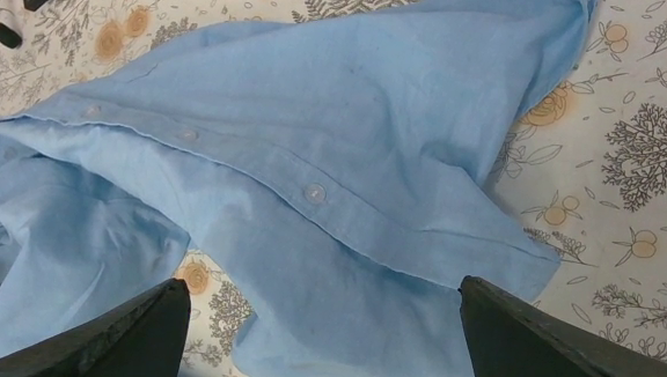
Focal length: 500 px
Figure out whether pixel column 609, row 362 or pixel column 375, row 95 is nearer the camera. Pixel column 609, row 362
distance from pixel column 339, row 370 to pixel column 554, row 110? 19.4 cm
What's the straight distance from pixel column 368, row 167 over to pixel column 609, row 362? 23.6 cm
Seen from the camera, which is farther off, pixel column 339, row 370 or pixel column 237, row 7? Pixel column 237, row 7
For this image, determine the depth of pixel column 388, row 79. 32.3 cm
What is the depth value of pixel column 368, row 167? 31.0 cm
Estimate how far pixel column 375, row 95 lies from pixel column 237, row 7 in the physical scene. 16.5 cm
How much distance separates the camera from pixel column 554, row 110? 29.7 cm
